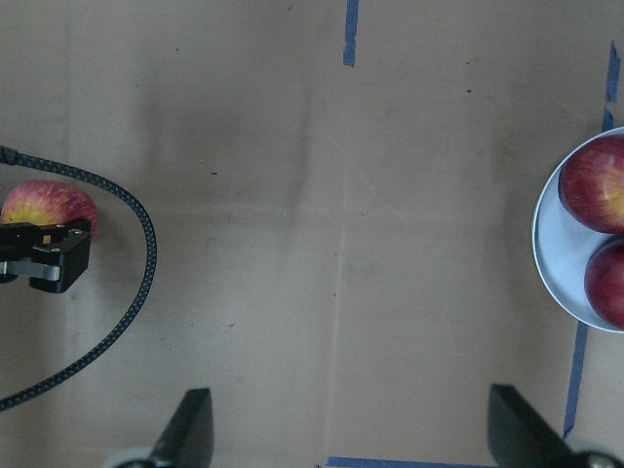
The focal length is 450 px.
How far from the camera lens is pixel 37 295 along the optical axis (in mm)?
417

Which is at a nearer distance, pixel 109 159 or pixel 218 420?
pixel 109 159

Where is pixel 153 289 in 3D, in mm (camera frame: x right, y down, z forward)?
(-147, 49, 416)

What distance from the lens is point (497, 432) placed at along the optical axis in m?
0.138

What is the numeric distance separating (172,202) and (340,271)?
6.48 inches

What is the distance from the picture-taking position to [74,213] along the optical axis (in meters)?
0.370

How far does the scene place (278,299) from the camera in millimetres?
417

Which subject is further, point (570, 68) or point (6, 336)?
point (6, 336)

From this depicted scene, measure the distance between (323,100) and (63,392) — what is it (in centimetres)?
36.3

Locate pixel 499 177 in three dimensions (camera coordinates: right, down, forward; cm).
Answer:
(16.6, -5.1, 40.2)

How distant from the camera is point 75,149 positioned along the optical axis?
0.402m

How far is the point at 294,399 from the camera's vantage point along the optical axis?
0.427 metres

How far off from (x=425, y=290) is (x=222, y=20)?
29.7 cm

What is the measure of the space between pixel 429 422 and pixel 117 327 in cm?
30.5

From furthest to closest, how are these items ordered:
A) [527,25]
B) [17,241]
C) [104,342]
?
[104,342] → [527,25] → [17,241]

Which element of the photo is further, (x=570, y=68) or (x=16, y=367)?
(x=16, y=367)

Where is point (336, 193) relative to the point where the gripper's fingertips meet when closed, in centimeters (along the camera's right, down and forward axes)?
(0.9, -9.5, 24.5)

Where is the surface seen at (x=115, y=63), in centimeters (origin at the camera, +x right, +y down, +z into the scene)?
(-17.2, -15.0, 39.3)

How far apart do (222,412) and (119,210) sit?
0.212 m

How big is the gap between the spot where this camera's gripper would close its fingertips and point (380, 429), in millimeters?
303

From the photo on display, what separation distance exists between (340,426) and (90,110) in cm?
36.9

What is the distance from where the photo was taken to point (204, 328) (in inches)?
16.54

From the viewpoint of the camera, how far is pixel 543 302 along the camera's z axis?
0.414 m

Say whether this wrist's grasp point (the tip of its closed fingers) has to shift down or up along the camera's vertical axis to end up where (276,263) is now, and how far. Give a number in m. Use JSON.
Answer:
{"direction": "up", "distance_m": 0.032}

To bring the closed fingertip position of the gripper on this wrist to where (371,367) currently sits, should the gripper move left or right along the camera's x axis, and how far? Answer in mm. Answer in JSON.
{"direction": "right", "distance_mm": 43}

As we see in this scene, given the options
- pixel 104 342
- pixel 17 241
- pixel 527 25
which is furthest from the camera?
pixel 104 342

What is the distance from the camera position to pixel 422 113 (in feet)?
1.300
